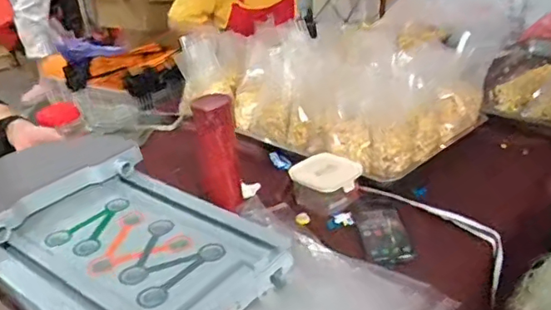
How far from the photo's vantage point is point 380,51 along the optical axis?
1.20m

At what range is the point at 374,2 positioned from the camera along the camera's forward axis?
280.9cm

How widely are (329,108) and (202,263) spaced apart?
434 millimetres

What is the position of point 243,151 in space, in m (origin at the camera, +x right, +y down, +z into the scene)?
(-0.069, -0.006, 1.142)

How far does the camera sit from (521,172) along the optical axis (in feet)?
3.53

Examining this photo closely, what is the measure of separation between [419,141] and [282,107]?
30.8 cm

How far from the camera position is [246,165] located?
1.11 meters

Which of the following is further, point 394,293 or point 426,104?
point 426,104

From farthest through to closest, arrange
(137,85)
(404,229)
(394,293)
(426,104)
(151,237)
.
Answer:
(137,85)
(426,104)
(404,229)
(151,237)
(394,293)

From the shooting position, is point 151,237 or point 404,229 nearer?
point 151,237

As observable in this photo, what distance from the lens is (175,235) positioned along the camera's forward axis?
778 millimetres

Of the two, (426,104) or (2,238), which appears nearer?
(2,238)

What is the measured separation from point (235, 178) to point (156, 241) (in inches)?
8.41

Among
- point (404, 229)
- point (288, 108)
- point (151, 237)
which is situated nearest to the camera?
point (151, 237)

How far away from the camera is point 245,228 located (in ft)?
2.64

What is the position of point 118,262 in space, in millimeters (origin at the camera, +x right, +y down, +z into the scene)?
(-222, 153, 736)

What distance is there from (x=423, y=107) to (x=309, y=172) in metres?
0.27

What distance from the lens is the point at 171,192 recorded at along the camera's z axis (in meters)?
0.91

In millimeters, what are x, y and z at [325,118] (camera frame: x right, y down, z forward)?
(98, -70, 1016)

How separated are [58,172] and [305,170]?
18.08 inches

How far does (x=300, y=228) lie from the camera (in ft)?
2.88

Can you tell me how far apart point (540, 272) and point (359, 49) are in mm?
642

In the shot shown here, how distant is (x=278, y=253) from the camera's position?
75.8cm
